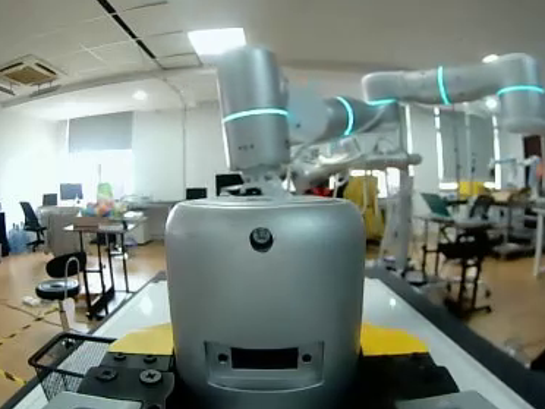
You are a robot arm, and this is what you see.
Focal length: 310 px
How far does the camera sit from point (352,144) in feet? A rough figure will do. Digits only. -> 5
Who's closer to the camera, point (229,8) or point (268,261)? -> point (268,261)
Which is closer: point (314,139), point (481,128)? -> point (314,139)
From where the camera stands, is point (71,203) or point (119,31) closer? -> point (119,31)
